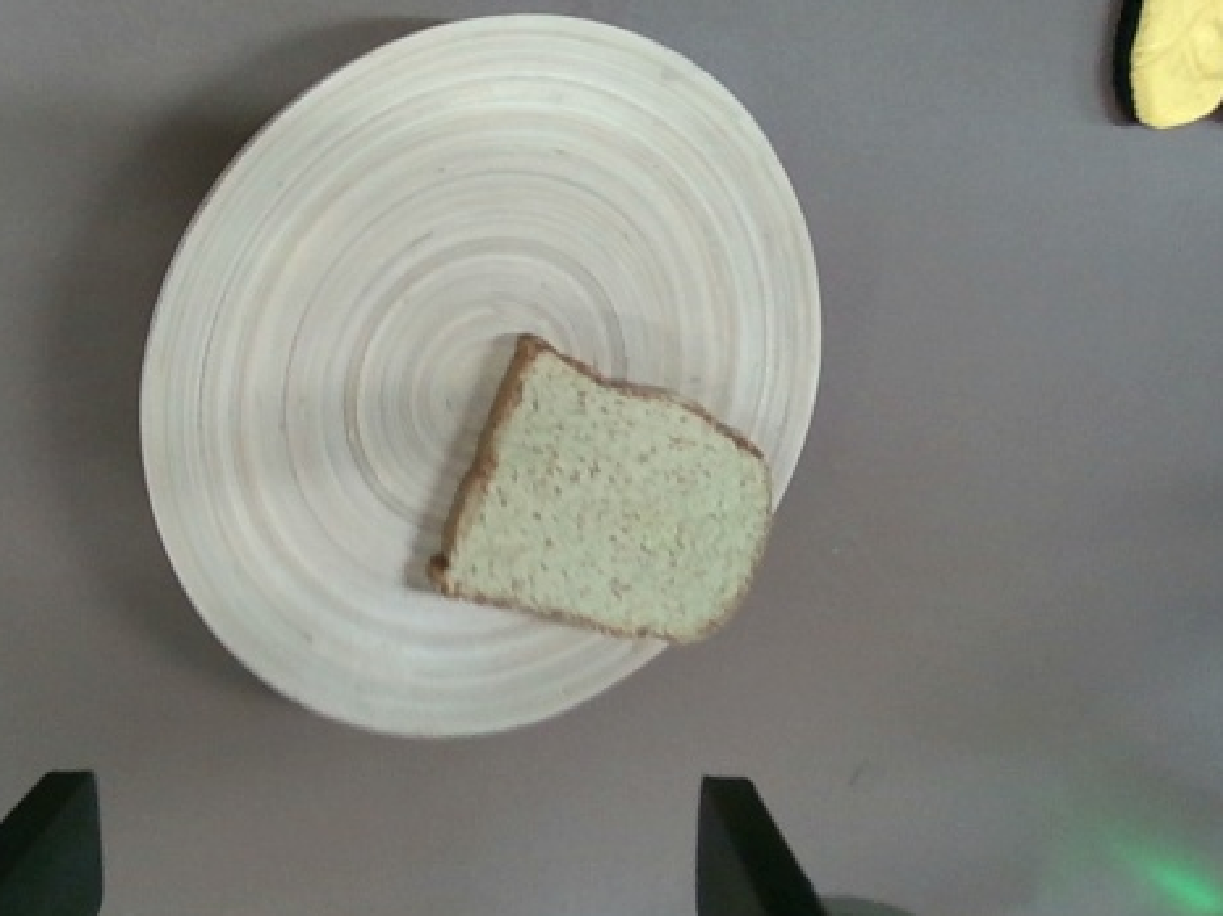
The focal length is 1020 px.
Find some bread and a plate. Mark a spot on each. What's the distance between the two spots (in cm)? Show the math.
Bread: pixel (607, 513), depth ≈ 45.6 cm
Plate: pixel (492, 179), depth ≈ 40.5 cm
Offset across the image ≈ 14.6 cm
Depth offset = 45.6 - 40.5 = 5.1 cm
Total distance = √(offset across the image² + depth offset²) = √(14.6² + 5.1²) = 15.5 cm
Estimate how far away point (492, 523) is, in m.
0.442
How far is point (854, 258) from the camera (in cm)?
52.3
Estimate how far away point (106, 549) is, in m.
0.410
